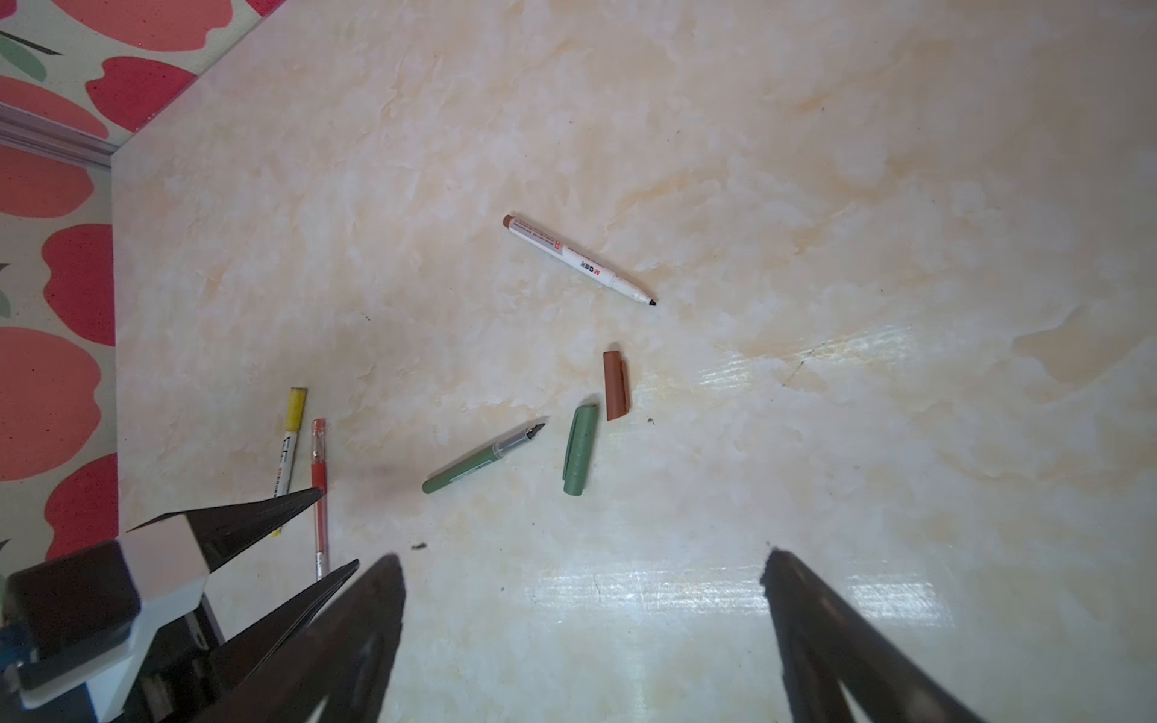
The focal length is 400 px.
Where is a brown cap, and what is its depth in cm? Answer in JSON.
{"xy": [616, 384], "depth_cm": 26.2}
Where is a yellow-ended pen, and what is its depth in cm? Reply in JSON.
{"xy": [287, 456], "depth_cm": 39.8}
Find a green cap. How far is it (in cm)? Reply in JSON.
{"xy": [580, 450], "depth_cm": 26.8}
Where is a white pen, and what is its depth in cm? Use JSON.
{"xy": [580, 260], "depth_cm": 27.6}
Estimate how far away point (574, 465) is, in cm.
26.9
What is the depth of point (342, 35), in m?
0.407
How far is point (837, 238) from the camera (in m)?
0.223
